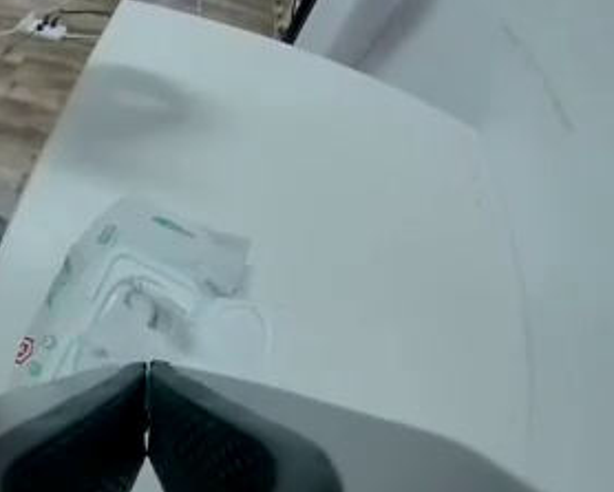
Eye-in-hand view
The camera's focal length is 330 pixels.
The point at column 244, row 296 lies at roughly 24.4 centimeters from the camera.
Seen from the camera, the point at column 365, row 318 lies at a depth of 29.9 centimeters.
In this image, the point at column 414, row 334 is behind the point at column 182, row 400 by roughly 23.8 centimeters.
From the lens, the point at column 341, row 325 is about 28.4 centimeters away.
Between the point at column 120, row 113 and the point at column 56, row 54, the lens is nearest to the point at column 120, row 113.
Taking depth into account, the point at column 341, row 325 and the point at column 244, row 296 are 8.7 centimeters apart.
